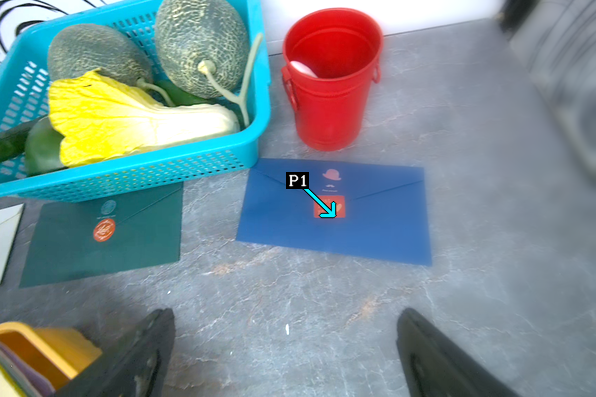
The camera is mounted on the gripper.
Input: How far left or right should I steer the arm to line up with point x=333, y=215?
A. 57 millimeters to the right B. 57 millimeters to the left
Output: A
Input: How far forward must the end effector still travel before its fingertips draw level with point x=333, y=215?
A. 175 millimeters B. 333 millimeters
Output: A
